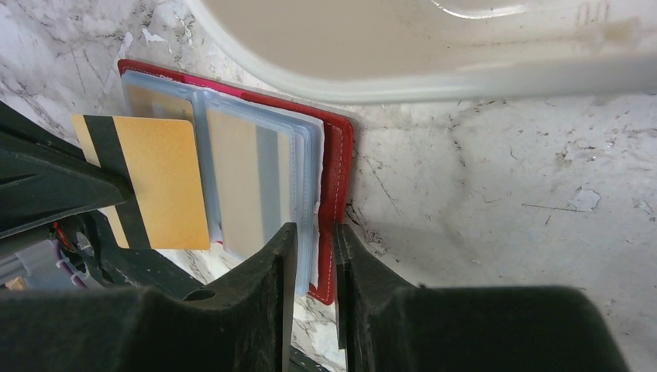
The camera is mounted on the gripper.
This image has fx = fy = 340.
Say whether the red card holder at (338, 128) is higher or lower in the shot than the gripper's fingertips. Higher.
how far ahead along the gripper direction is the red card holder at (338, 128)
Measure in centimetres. 2.1 cm.
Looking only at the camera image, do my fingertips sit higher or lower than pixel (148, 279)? Higher.
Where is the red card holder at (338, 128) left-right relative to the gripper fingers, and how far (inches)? Right: 0.4 in.
